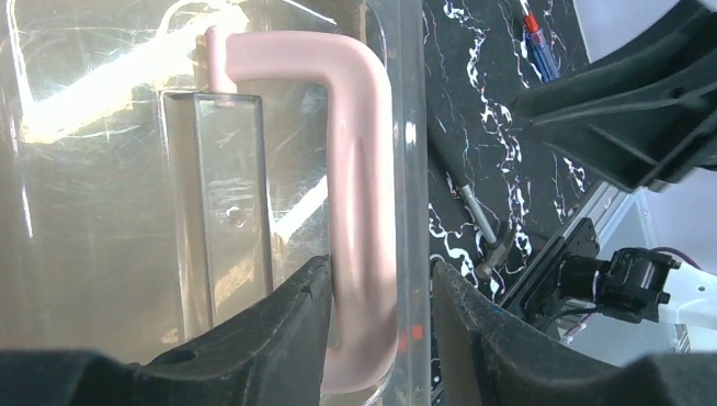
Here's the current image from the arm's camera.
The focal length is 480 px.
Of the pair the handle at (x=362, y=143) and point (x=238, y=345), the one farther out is the handle at (x=362, y=143).
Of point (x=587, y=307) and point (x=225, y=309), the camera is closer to point (x=225, y=309).
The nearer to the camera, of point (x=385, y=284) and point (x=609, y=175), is point (x=385, y=284).
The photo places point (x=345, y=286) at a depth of 0.14 meters.
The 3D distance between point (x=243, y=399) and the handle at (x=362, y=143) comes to 0.09 meters.
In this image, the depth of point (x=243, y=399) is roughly 0.06 meters.
